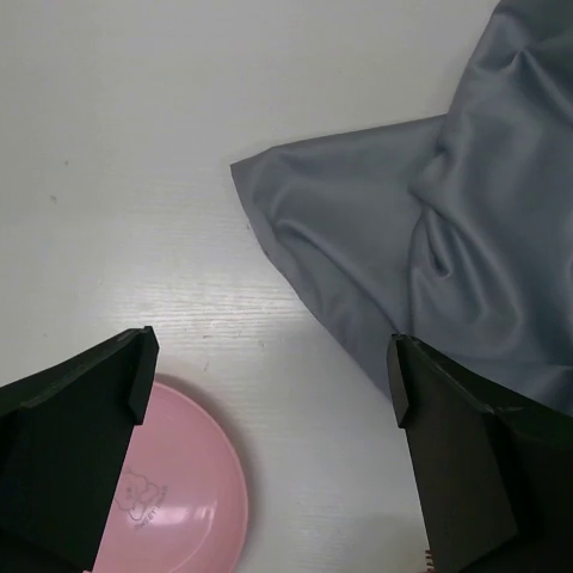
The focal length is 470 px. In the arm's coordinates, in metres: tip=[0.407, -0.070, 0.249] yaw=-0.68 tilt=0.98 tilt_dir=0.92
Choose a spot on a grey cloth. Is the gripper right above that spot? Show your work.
Grey cloth: at (485, 229)
Going straight down, the gripper lands at: (294, 338)
Error right in the picture ≈ 0.151 m
Error up in the picture ≈ 0.086 m
Picture right, in the arm's axes = (cos(yaw), sin(yaw)) = (cos(-0.68), sin(-0.68)) = (0.778, -0.629)
Picture up, in the arm's axes = (-sin(yaw), cos(yaw)) = (0.629, 0.778)
Move = error right × picture right + error up × picture up = 0.151 × (0.778, -0.629) + 0.086 × (0.629, 0.778) = (0.172, -0.028) m
Goal = tip + move = (0.407, -0.070) + (0.172, -0.028) = (0.579, -0.098) m
Length of the move = √(0.172² + (-0.028)²) = 0.174 m
Lined up (within 0.02 m)? 0.174 ≥ 0.02, so no
